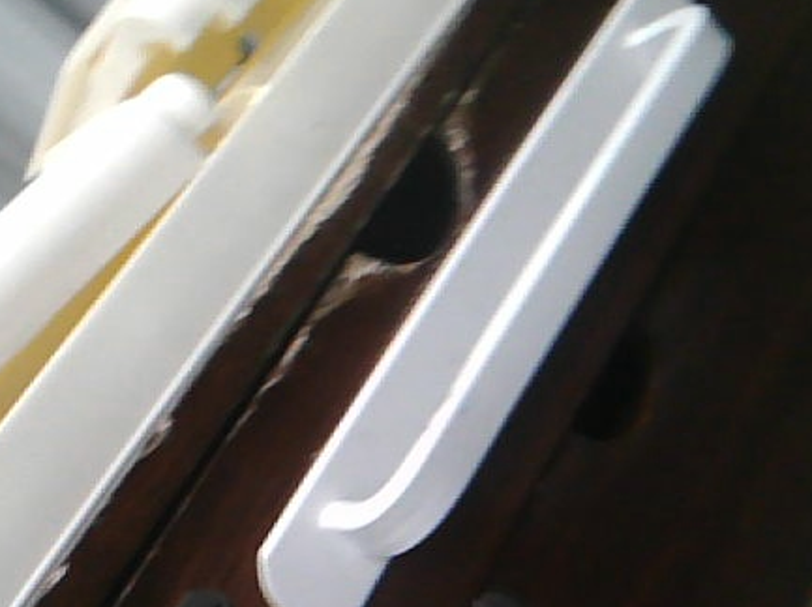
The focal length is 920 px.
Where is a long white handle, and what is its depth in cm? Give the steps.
Pixel: (409, 443)
Edge pixels: (440, 275), (550, 346)
Apparent size = sqrt((550 - 440)**2 + (346 - 275)**2) = 131 px
Physical size ~ 3.1 cm
Distance from the camera = focal length * physical size / apparent size = 920 * 3.1 / 131 = 21.8 cm
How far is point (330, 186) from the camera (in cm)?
23.6
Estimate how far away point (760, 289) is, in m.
0.276
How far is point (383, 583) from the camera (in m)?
0.225
